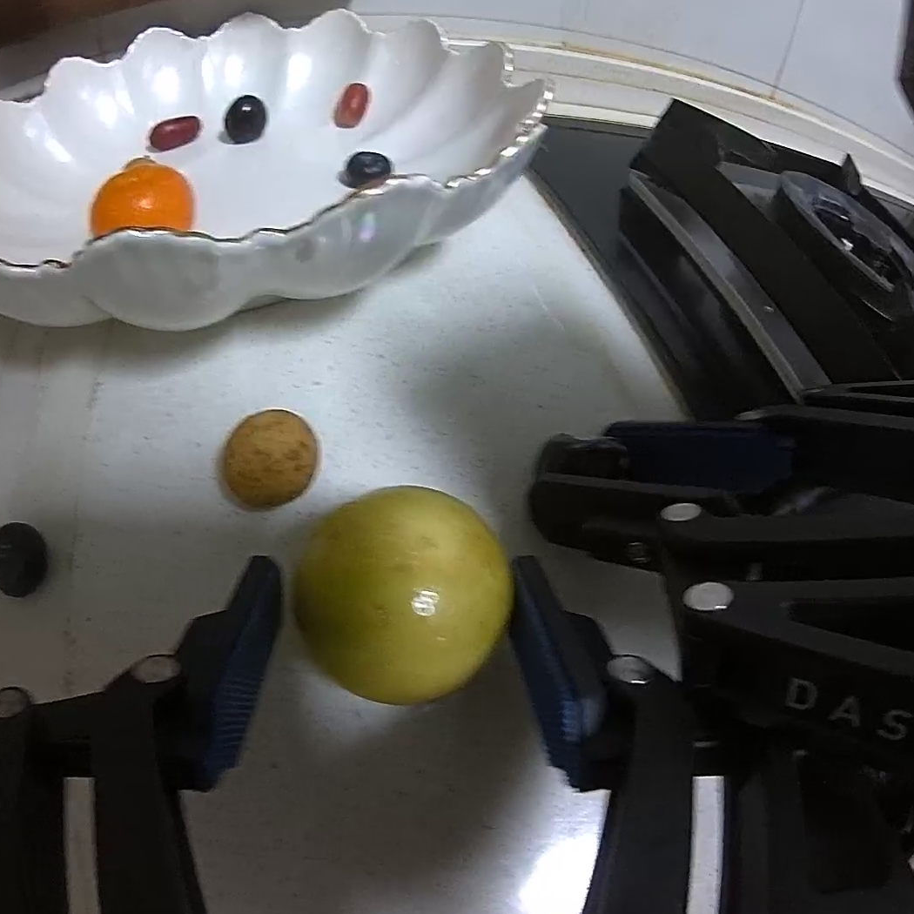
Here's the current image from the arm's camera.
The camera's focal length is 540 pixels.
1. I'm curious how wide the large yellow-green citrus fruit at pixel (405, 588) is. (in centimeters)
4.3 centimeters.
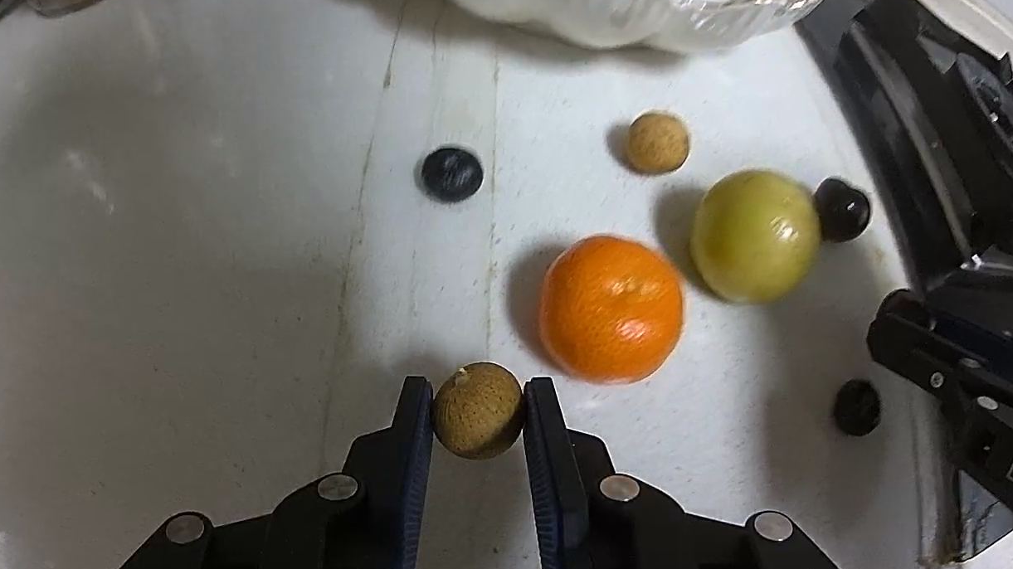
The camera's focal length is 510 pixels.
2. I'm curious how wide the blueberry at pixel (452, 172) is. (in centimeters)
2.2 centimeters.
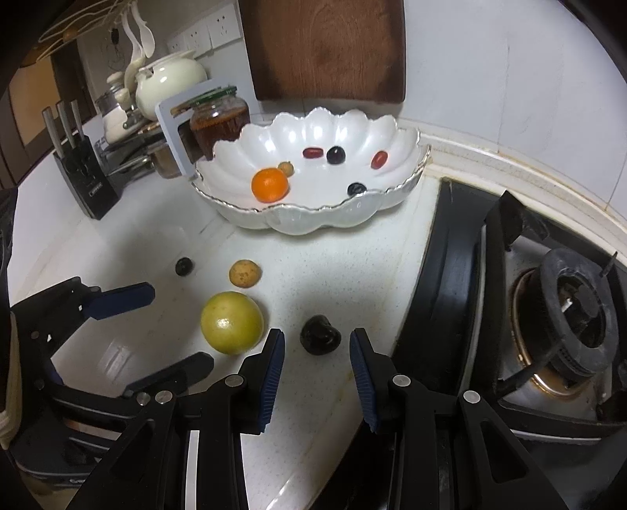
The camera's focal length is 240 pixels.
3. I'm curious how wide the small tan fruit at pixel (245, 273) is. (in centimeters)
2.9 centimeters.
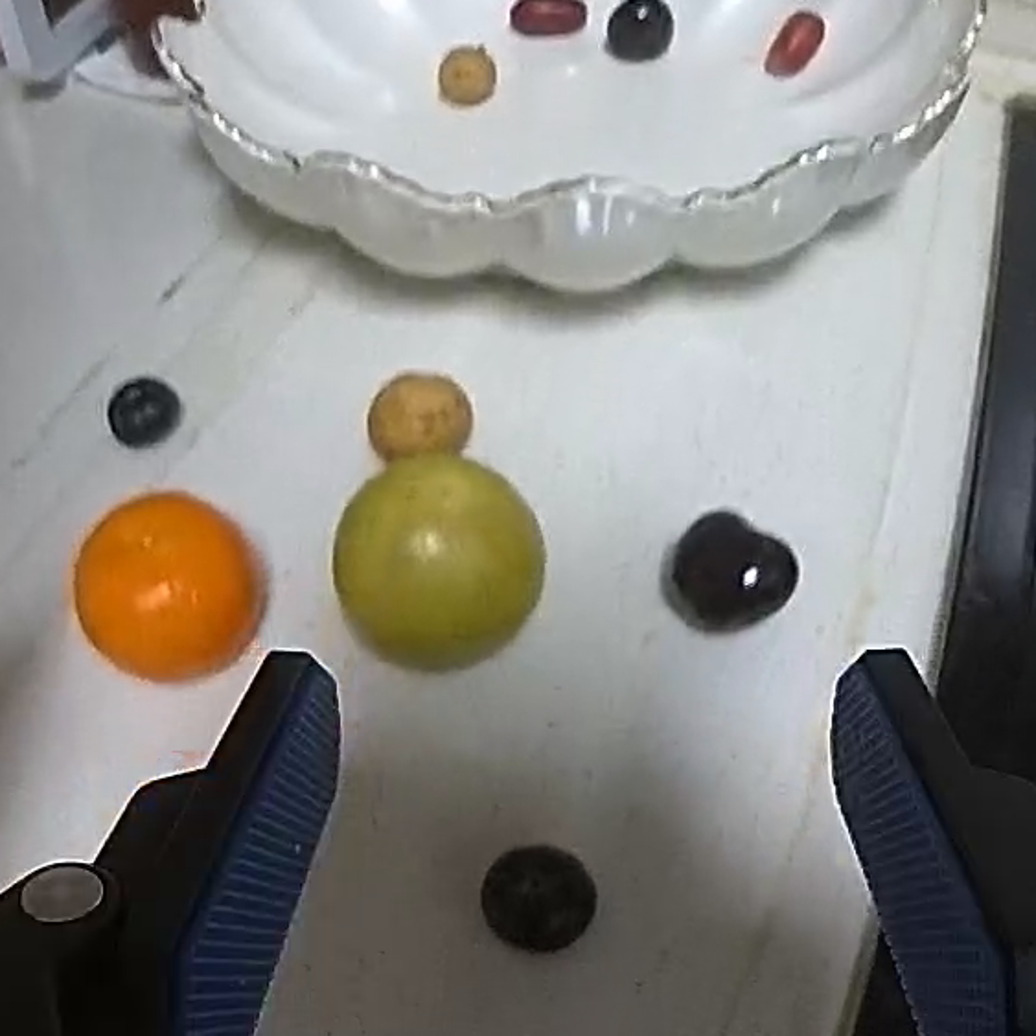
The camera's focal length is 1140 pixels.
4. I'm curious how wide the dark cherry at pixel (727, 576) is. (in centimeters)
2.7 centimeters.
